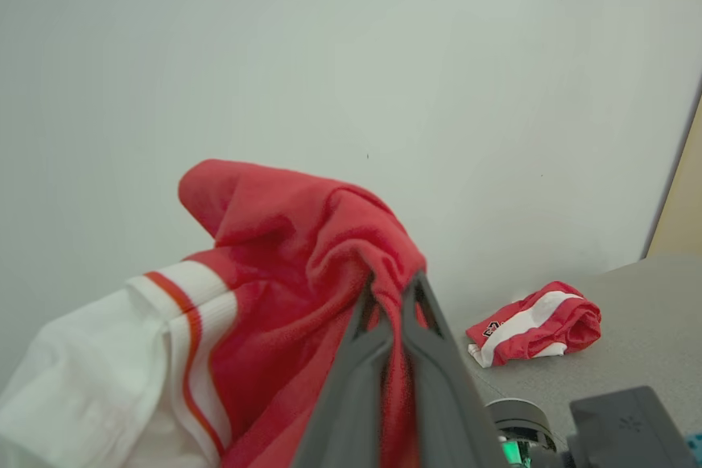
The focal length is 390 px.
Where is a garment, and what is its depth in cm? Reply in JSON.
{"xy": [545, 325], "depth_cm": 58.8}
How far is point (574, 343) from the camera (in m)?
0.586
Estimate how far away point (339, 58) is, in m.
0.631
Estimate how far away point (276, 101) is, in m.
0.599
